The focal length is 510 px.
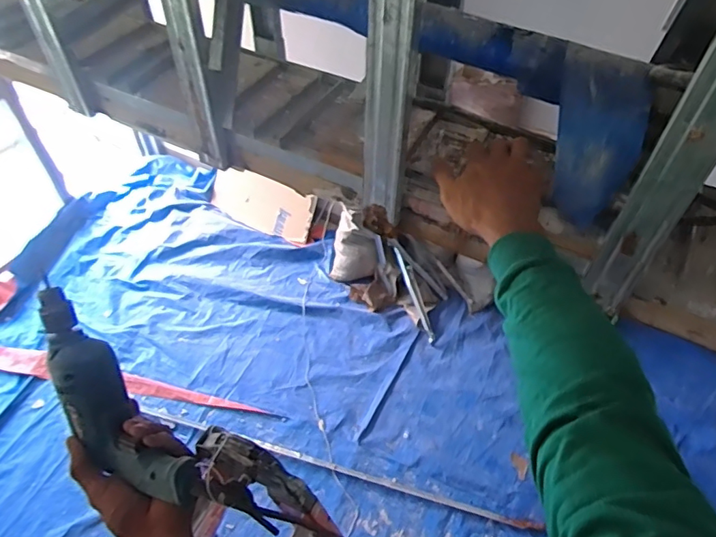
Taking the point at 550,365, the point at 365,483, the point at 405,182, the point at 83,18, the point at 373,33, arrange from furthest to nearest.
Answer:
the point at 365,483 > the point at 83,18 > the point at 405,182 > the point at 373,33 > the point at 550,365

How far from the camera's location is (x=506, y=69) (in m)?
0.60

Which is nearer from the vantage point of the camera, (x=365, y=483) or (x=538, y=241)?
(x=538, y=241)

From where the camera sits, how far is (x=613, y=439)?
334mm

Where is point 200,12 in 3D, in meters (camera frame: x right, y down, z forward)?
(-0.203, -0.330, 0.658)

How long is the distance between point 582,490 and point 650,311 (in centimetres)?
38.1

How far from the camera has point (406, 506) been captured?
2.60 metres

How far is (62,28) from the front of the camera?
2.726 ft

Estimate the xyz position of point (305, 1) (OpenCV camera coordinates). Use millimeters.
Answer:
(-72, -364, 697)

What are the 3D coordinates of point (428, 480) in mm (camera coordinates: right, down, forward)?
(375, 1128, 2713)

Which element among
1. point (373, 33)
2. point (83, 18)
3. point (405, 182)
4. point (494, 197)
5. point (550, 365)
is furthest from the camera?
point (83, 18)

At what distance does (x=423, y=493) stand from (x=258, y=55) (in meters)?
2.38

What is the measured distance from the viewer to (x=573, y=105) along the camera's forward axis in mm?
572

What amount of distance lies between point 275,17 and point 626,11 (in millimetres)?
530

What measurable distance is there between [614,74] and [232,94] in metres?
0.50

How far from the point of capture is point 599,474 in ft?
1.05

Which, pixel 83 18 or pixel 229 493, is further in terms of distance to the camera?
pixel 83 18

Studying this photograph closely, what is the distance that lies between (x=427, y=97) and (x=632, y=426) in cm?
57.6

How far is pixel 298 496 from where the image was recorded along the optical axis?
0.52 metres

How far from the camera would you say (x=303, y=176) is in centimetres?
76.9

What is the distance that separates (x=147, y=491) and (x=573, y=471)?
0.41 metres

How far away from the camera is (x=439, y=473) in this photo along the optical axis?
2754 millimetres

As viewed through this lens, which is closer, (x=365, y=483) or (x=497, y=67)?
(x=497, y=67)
